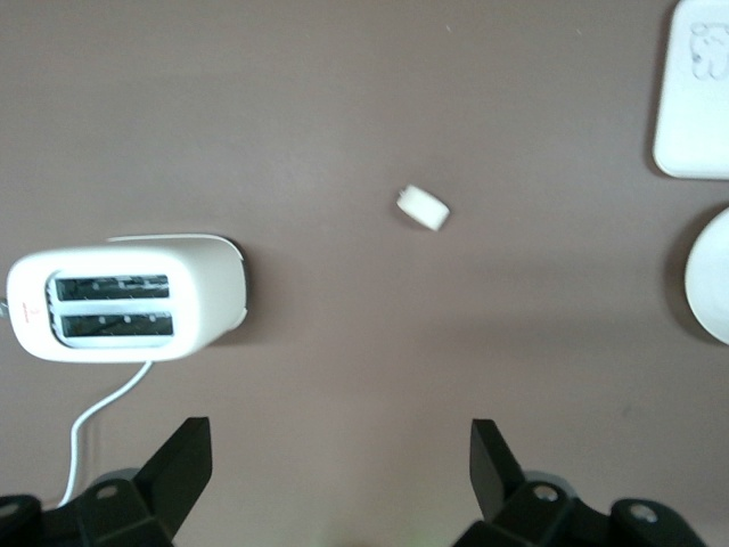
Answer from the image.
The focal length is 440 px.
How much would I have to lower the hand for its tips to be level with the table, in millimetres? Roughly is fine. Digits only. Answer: 454
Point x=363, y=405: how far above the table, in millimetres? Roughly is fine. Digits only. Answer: 0
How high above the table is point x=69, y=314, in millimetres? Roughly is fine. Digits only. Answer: 143
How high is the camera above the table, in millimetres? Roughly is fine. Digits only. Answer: 605
